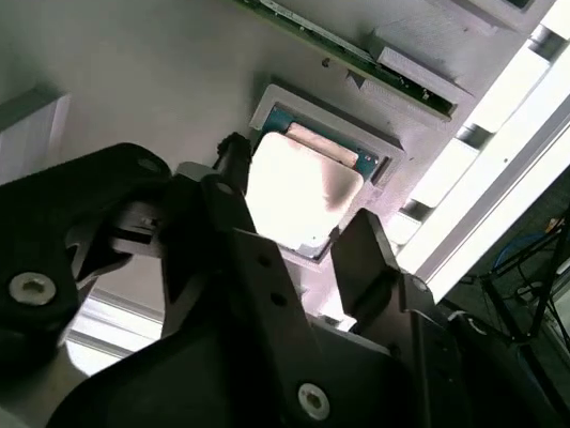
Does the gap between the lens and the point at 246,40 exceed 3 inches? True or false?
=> True
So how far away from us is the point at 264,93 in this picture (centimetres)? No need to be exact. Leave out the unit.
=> 15
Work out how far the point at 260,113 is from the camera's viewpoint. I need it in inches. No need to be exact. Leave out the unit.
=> 6
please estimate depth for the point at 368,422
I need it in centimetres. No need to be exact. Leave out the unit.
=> 7
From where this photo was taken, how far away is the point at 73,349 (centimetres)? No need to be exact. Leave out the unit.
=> 24
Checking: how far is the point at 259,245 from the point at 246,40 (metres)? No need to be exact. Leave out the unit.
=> 0.09
